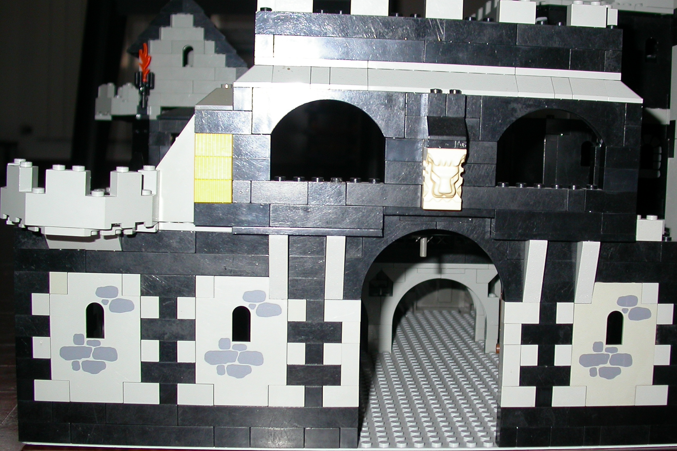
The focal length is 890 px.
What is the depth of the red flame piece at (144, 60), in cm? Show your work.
Opposite edges: (143, 43), (146, 81)
Physical size ≈ 2.7 cm
Size in the image = sqrt((146 - 143)^2 + (81 - 43)^2) = 38 px
Depth = focal length * physical size / size in the image = 890 * 2.7 / 38 = 63.2 cm
